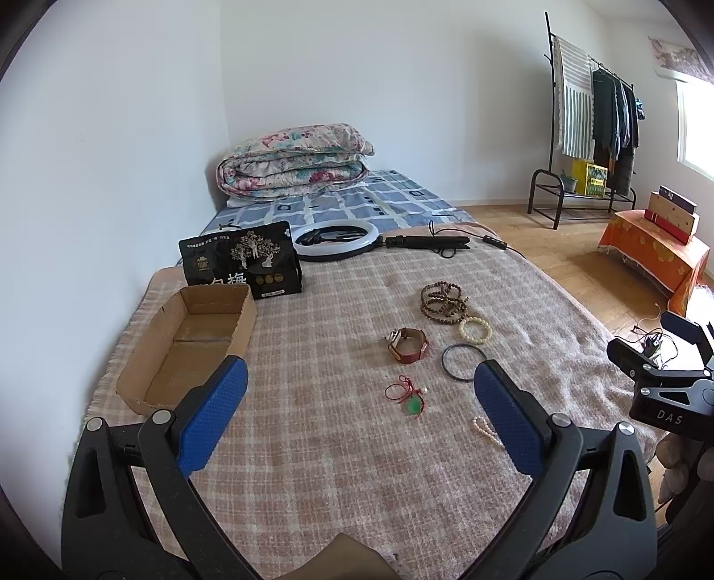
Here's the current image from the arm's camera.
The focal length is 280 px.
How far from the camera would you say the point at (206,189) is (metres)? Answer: 1.075 metres
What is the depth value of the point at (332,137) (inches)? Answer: 44.3 inches
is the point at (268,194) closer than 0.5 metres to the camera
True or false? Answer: false
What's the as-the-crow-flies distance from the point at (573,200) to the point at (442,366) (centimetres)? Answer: 254.0 centimetres
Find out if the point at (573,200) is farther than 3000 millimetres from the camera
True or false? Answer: false
